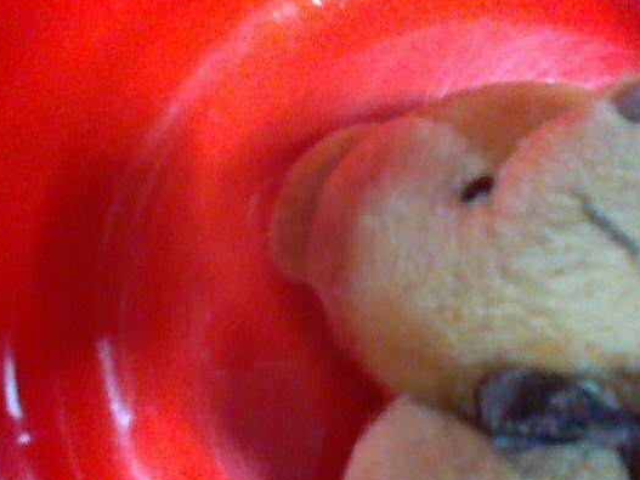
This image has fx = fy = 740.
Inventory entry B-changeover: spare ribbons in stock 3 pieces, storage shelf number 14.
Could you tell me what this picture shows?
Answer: A blurry close-up shows a tan plush bear with a dark bow at its neck lying in a shiny red container.
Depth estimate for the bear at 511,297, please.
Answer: 7.9 centimetres
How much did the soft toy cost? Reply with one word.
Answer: Unknown
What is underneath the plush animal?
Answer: A shiny red surface, like a bowl or dish, is underneath it.
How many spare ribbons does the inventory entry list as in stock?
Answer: The entry lists 3 pieces in stock.
